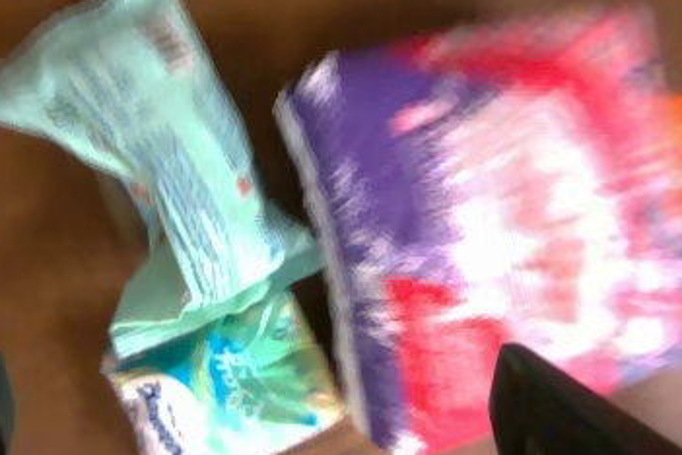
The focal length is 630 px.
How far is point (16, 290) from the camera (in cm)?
22.4
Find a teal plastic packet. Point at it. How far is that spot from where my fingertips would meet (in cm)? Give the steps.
Where the fingertips would meet: pixel (250, 384), depth ≈ 9.5 cm
Teal plastic packet: pixel (226, 393), depth ≈ 19.8 cm
Ahead = object depth - fingertip depth = 19.8 - 9.5 = 10.3 cm
Right of the fingertips ≈ -0.9 cm
Down from the fingertips ≈ 3.9 cm
Straight-line distance = sqrt(ahead^2 + right^2 + down^2) = sqrt(10.3^2 + (-0.9)^2 + 3.9^2) = 11.1 cm
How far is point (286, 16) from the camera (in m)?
0.237
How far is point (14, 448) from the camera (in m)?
0.223
